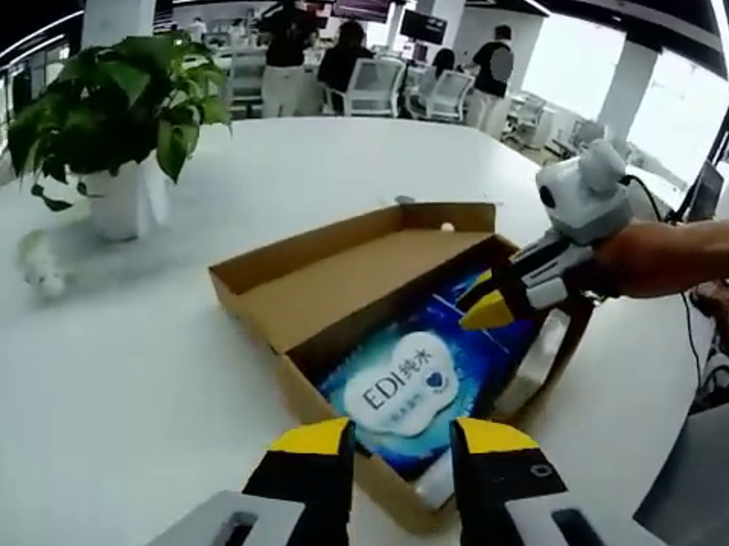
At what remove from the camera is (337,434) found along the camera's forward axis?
0.096 metres

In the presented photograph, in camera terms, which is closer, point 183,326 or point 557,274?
point 557,274

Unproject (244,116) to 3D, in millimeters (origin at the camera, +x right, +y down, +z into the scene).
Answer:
(-1222, -1525, 2749)

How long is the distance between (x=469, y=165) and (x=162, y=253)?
76.3 cm

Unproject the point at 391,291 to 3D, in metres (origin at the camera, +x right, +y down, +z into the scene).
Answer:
(0.023, 0.016, 0.276)

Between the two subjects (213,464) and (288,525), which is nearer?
(288,525)

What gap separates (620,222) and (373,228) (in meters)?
0.314

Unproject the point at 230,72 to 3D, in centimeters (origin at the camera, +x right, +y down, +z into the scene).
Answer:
(-128.2, -181.1, 233.9)

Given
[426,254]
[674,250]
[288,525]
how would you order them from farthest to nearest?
[426,254]
[674,250]
[288,525]

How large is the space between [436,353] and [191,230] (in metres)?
0.391

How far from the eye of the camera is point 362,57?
222.1cm

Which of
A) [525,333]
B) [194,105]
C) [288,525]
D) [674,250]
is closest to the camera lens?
[288,525]

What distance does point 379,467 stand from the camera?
0.546ft

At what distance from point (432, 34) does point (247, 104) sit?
7.692ft

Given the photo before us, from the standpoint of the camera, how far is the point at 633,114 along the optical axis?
306.4 centimetres

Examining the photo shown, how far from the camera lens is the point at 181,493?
0.611 feet

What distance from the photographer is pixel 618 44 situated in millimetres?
2801

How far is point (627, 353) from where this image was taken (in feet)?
1.168

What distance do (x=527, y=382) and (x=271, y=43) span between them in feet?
9.550

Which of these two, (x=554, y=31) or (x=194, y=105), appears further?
(x=554, y=31)

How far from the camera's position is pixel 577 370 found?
0.330 m

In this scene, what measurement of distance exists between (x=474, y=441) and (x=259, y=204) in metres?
0.501

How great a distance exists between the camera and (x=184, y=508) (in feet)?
0.580
